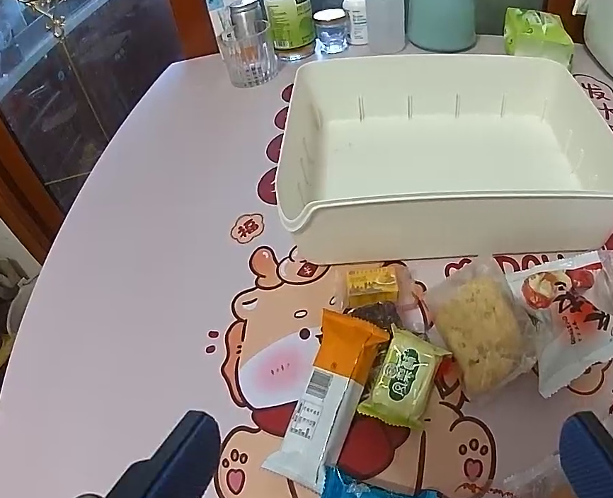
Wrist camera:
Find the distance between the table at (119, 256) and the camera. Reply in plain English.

0.459 meters, roughly.

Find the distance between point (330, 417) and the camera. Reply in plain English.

0.278 meters, roughly.

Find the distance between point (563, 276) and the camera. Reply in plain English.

0.277 meters, roughly.

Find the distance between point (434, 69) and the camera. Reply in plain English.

0.466 meters, roughly.

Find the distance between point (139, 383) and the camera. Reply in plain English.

0.354 meters, roughly.

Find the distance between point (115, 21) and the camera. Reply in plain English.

1.670 meters, roughly.

